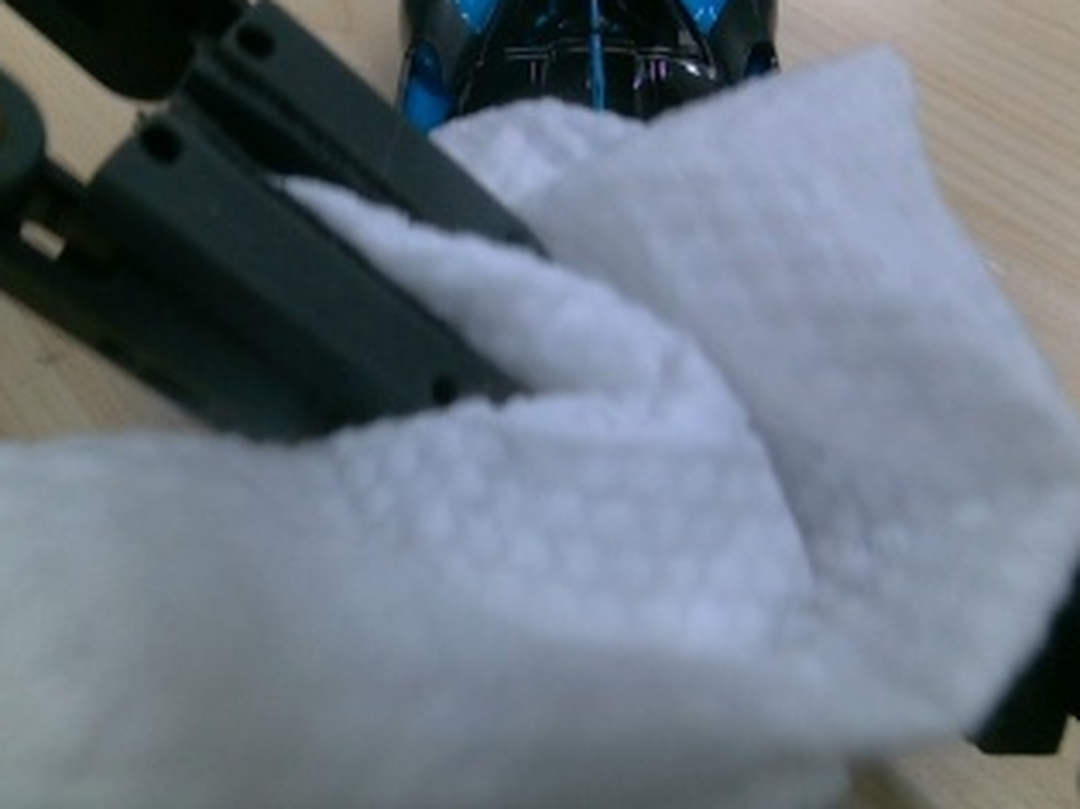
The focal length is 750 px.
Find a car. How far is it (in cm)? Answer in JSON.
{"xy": [629, 49], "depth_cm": 10.7}
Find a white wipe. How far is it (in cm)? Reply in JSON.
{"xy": [663, 584], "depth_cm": 5.3}
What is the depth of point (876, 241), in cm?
5.6
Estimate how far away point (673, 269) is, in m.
0.06
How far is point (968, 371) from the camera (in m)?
0.05
